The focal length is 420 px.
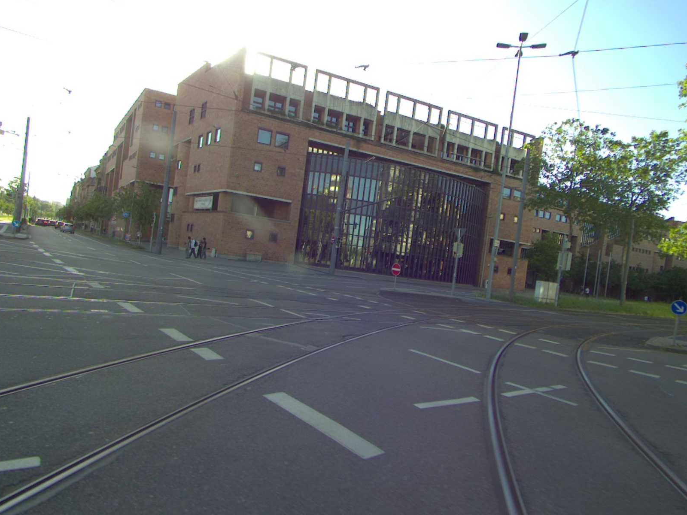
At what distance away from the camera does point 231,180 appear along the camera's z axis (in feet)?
138

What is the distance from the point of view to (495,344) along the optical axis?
989 cm

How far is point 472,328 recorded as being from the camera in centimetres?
1239

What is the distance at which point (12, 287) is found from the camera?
874 cm

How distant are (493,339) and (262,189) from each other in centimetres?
3566

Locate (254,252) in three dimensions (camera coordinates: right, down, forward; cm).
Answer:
(-901, -52, 4313)

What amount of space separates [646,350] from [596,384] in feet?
23.3

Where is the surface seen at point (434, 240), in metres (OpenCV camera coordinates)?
(10.18, -1.86, 47.55)

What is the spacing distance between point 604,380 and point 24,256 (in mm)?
18458

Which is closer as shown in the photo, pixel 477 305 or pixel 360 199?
pixel 477 305

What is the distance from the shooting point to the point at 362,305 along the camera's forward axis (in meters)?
14.9

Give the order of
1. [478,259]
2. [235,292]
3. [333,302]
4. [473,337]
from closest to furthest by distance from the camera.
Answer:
[473,337] → [235,292] → [333,302] → [478,259]

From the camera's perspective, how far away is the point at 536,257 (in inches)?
2932

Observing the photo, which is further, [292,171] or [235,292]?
[292,171]

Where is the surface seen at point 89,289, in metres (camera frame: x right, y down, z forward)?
(-5.92, 0.72, 9.90)

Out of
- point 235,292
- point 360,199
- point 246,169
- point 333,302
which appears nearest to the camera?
point 235,292

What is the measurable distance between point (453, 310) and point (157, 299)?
12.1m

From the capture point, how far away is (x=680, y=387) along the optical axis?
7393mm

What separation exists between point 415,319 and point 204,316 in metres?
6.57

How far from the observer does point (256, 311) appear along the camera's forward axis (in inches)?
395

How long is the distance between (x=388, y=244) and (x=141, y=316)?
4355 centimetres

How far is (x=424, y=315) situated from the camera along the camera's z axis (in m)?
14.3
